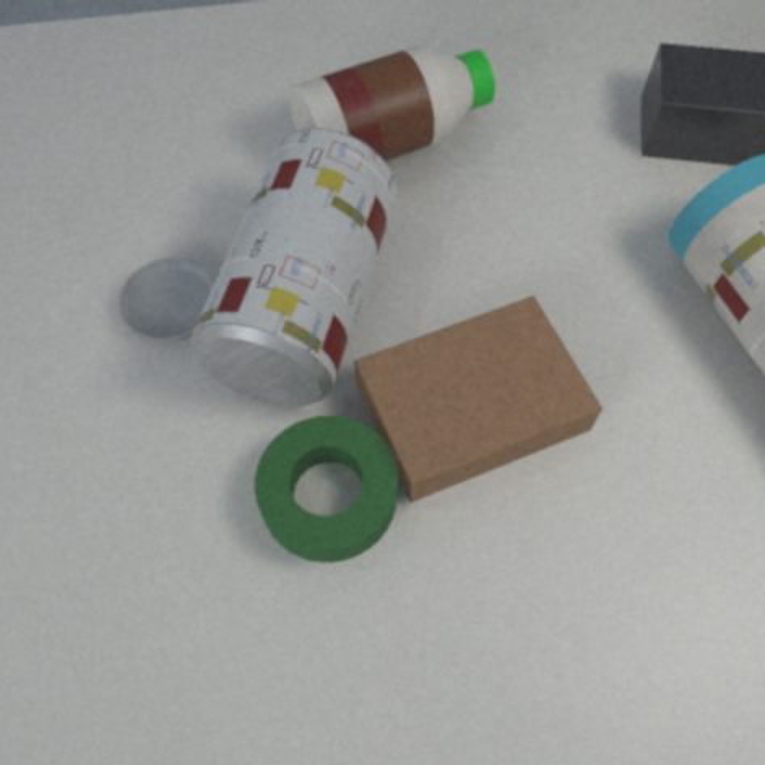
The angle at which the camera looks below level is 62 degrees.
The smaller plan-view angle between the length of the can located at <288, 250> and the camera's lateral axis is 75 degrees.
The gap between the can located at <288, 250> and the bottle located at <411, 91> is 0.008 meters.
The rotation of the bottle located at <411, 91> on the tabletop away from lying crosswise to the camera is 25 degrees.
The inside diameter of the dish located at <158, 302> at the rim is 0.048 meters.
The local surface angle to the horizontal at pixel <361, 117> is 45 degrees.
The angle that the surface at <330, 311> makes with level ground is 54 degrees.
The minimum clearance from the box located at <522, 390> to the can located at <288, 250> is 0.006 meters.
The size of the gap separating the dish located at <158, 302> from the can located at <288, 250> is 0.016 meters.
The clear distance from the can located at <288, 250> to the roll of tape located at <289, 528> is 0.007 meters.
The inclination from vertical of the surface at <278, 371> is 0 degrees.
